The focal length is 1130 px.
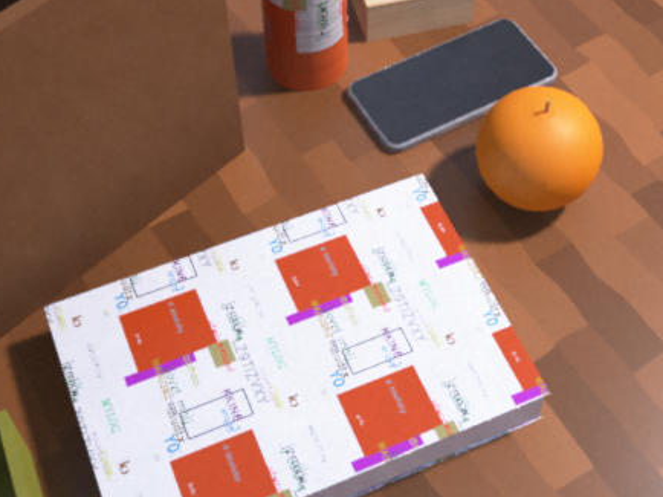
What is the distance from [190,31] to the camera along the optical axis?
65.5 cm

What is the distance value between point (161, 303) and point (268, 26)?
0.217 metres

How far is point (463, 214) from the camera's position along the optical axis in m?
0.749

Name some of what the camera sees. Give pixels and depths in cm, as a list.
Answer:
- book (287, 375): 65.0 cm

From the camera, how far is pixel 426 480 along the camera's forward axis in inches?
25.55

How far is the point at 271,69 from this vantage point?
81.2cm

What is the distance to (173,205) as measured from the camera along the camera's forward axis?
757 millimetres

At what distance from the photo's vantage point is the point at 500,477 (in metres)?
0.649

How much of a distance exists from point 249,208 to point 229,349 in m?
0.127

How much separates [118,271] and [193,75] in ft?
0.454

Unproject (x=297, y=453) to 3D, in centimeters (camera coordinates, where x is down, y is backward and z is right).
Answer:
(11.1, -62.5, -1.9)

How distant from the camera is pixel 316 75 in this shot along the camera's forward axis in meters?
0.799

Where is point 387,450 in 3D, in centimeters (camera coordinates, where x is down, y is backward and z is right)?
(11.0, -62.4, 3.1)

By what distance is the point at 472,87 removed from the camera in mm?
799
